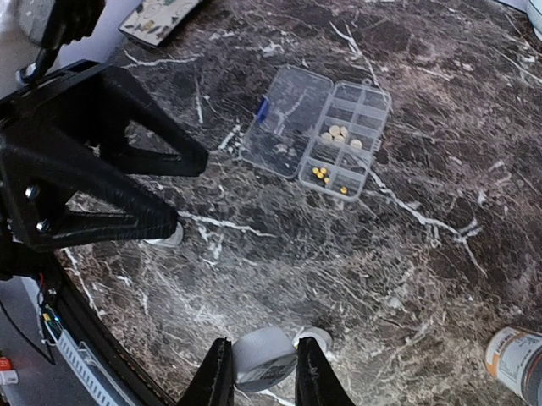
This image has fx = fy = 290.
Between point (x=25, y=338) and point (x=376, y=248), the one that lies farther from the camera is point (x=25, y=338).
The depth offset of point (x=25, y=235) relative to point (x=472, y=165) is -137 mm.
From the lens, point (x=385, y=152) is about 280 mm away.
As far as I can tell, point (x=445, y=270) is 233 mm from the camera.
